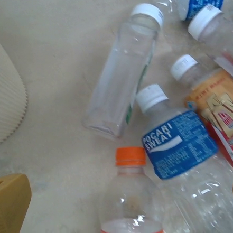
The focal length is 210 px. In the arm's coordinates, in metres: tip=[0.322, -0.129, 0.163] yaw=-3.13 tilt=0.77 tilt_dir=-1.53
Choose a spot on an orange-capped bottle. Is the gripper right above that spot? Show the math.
Orange-capped bottle: at (131, 191)
Spot straight below the gripper: (132, 176)
Offset right in the picture ≈ -0.002 m
Offset up in the picture ≈ -0.013 m
Picture right, in the arm's axes = (cos(yaw), sin(yaw)) = (cos(-3.13), sin(-3.13)) = (-1.000, -0.012)
Picture up, in the arm's axes = (-sin(yaw), cos(yaw)) = (0.012, -1.000)
Move = offset right × picture right + offset up × picture up = -0.002 × (-1.000, -0.012) + (-0.013) × (0.012, -1.000) = (0.002, 0.013) m
New position = tip + move = (0.322, -0.129) + (0.002, 0.013) = (0.324, -0.116) m
Distance to move = √(0.002² + 0.013²) = 0.013 m
Lined up (within 0.02 m)? 0.013 < 0.02, so yes
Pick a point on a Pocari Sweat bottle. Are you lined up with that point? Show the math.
Pocari Sweat bottle: at (183, 154)
Spot straight below the gripper: (132, 176)
Offset right in the picture ≈ 0.043 m
Offset up in the picture ≈ 0.019 m
Picture right, in the arm's axes = (cos(yaw), sin(yaw)) = (cos(-3.13), sin(-3.13)) = (-1.000, -0.012)
Picture up, in the arm's axes = (-sin(yaw), cos(yaw)) = (0.012, -1.000)
Move = offset right × picture right + offset up × picture up = 0.043 × (-1.000, -0.012) + 0.019 × (0.012, -1.000) = (-0.043, -0.020) m
New position = tip + move = (0.322, -0.129) + (-0.043, -0.020) = (0.279, -0.149) m
Distance to move = √((-0.043)² + (-0.020)²) = 0.047 m
Lined up (within 0.02 m)? 0.047 ≥ 0.02, so no
